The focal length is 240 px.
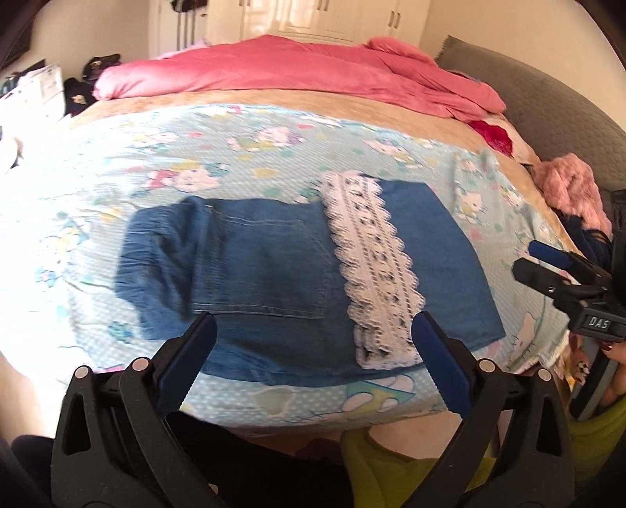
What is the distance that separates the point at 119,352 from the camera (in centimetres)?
14.0

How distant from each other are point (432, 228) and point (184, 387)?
0.270 metres

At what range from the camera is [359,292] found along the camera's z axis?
185 millimetres

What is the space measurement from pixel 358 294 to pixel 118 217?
28.5 cm

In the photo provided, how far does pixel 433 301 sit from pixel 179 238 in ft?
0.739

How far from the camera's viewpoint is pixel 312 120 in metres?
0.460

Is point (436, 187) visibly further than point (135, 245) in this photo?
Yes

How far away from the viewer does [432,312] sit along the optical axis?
0.193 m

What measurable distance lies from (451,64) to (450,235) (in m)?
2.042

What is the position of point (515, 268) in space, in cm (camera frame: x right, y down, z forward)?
(15.4, 1.4, 13.5)

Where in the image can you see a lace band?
(375, 269)

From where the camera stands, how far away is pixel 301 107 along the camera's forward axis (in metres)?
0.528

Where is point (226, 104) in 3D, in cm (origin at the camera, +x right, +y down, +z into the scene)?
(-20.0, -33.4, 45.9)

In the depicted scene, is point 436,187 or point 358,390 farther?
point 436,187

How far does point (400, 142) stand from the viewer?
0.468m

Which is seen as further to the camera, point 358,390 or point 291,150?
point 291,150

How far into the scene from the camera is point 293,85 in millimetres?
645

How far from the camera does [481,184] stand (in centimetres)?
41.9
